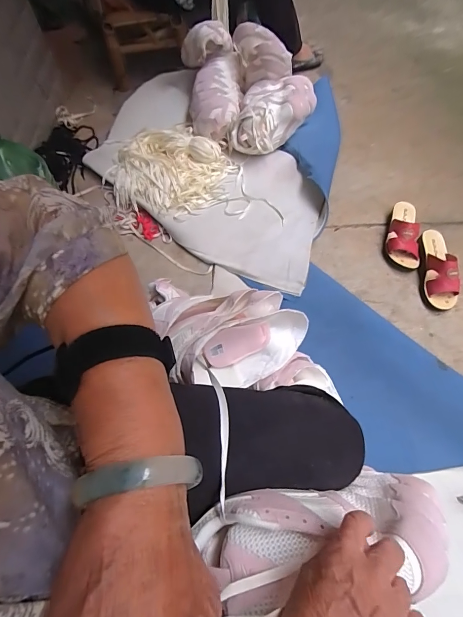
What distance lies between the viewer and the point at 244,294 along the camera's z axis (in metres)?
0.576

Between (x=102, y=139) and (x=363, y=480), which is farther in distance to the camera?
(x=102, y=139)

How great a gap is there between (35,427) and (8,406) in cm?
2.5

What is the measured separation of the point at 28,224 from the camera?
21.4 cm

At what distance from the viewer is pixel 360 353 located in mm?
802

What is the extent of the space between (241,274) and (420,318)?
46.8 centimetres

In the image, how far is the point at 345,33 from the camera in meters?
1.356

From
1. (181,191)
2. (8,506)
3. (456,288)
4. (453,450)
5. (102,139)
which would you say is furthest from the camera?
(102,139)

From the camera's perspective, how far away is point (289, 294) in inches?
34.13

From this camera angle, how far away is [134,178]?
1.001m

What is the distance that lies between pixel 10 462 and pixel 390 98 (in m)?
1.522

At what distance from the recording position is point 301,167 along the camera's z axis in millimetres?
1006

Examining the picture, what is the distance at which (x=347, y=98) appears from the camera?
1251 millimetres

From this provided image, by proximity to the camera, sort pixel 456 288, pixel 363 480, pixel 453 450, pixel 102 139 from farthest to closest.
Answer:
pixel 102 139
pixel 456 288
pixel 453 450
pixel 363 480

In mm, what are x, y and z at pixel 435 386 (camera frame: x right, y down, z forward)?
(433, 165, 738)

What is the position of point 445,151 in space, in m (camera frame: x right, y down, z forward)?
(0.689, -0.504, 1.117)

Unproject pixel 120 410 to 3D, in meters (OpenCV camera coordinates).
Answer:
(-0.057, 0.052, 0.178)

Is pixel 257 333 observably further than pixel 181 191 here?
No

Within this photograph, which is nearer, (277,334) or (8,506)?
(8,506)

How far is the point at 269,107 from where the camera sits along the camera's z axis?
1.005 m

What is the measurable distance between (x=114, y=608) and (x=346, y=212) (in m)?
1.049

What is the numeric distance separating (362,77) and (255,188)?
0.703 m

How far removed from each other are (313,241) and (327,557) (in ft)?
2.612
